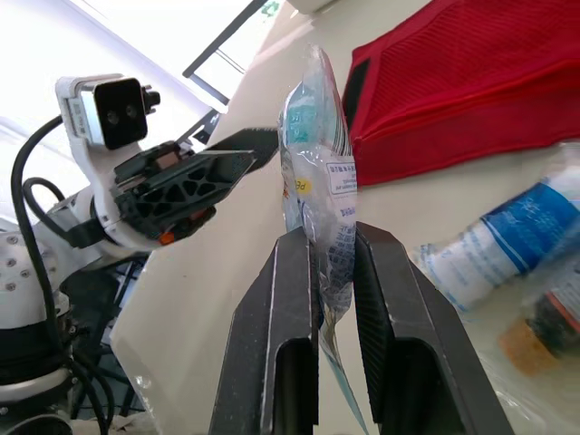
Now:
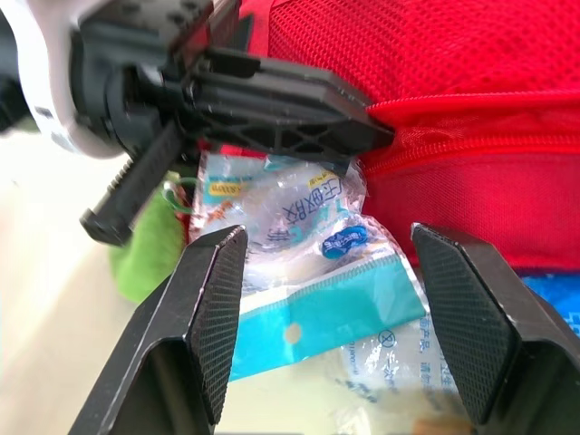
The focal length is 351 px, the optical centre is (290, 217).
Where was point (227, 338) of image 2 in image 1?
on the gripper
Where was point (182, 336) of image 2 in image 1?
on the gripper
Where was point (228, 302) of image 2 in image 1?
on the gripper
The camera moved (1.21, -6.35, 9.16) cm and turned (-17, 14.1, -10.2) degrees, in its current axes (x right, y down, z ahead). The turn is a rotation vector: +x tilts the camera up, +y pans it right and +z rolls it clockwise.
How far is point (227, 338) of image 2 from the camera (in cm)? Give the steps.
Match in image 1: it moves with the camera, so can't triangulate
Estimated depth ≈ 7.7 cm
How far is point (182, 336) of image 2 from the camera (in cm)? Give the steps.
Match in image 1: it moves with the camera, so can't triangulate
Estimated depth ≈ 5.8 cm
